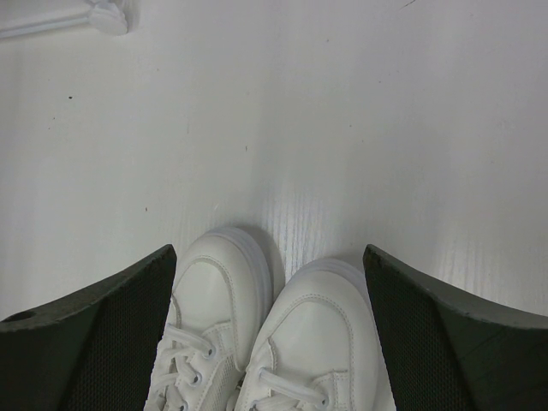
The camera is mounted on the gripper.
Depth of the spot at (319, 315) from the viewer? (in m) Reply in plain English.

About 0.209 m.

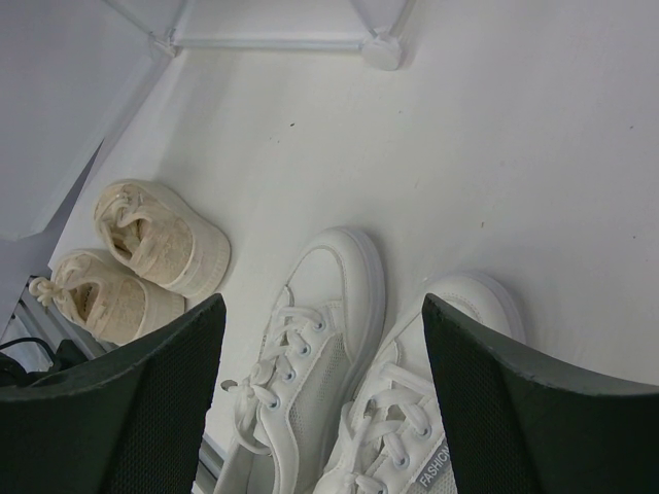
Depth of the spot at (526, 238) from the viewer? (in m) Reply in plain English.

About 0.271 m.

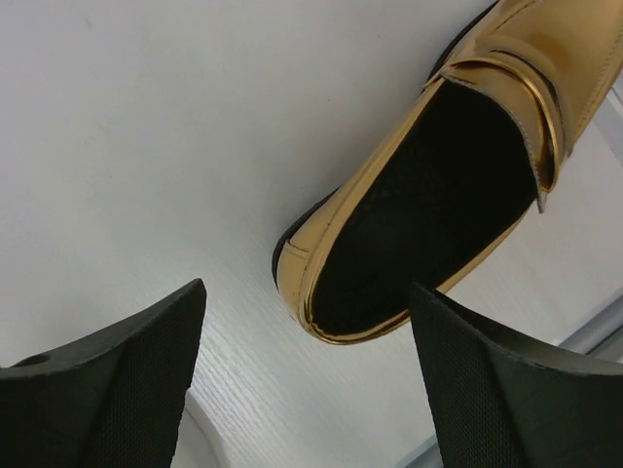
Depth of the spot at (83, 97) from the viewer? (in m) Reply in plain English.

About 0.226 m.

